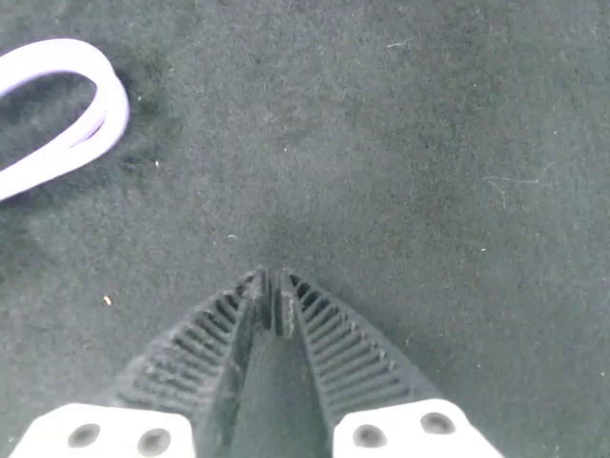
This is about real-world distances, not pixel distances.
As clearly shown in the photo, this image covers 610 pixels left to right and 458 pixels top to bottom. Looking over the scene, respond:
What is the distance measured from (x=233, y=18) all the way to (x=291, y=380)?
0.125 m

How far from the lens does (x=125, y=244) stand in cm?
14.3

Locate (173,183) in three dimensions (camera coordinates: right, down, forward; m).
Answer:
(-0.043, -0.014, 0.147)

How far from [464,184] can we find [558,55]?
0.199 ft

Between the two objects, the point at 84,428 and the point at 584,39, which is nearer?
the point at 84,428

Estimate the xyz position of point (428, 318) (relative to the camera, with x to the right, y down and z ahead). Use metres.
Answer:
(0.044, 0.032, 0.147)

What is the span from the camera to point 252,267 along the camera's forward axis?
0.146 m

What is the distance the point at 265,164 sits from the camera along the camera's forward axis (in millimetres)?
150

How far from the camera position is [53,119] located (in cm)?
14.3

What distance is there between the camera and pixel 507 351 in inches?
5.84

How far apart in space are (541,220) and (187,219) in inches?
4.88

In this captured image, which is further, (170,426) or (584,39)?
(584,39)

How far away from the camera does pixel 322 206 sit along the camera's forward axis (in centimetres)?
15.0

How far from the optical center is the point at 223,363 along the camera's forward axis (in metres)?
0.096

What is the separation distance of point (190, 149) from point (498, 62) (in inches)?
4.57

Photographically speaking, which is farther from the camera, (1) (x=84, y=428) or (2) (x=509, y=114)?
(2) (x=509, y=114)

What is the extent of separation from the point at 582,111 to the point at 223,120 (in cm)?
13.2

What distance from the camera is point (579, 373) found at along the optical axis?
5.89 inches

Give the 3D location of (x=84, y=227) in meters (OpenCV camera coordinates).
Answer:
(-0.071, 0.001, 0.143)

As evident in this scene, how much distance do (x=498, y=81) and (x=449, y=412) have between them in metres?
0.127

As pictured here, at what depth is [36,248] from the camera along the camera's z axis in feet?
0.460
